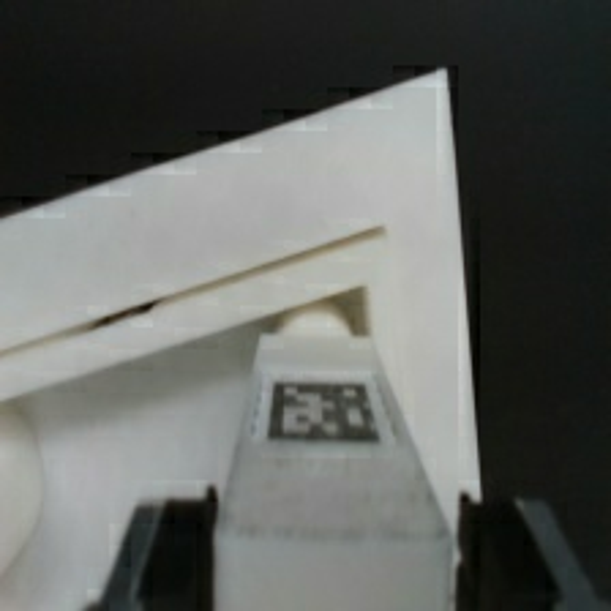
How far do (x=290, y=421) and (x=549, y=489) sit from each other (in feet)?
0.402

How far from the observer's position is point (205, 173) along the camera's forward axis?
11.8 centimetres

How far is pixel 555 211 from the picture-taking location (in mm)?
147

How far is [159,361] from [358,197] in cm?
7.7

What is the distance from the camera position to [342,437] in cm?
7.5

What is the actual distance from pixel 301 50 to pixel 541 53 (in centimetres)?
7.9

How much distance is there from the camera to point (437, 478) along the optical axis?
0.126 meters

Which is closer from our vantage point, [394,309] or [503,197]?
[394,309]

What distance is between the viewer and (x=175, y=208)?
0.118 metres

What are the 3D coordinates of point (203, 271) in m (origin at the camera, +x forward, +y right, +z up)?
(0.120, -0.030, 0.005)

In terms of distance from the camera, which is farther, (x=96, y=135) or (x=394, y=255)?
(x=96, y=135)

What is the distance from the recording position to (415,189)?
0.119 metres

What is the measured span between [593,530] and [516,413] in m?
0.041

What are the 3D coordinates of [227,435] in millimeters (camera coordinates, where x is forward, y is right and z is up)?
(151, -29, -26)

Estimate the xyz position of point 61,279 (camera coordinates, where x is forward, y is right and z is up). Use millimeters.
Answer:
(120, -69, 3)

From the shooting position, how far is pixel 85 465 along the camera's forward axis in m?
0.151

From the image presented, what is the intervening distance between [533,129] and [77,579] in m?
0.181

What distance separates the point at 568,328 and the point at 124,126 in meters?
0.157

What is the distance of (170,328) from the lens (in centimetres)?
12.1

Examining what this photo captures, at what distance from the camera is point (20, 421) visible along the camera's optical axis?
0.477ft

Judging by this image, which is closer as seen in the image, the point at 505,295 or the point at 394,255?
the point at 394,255
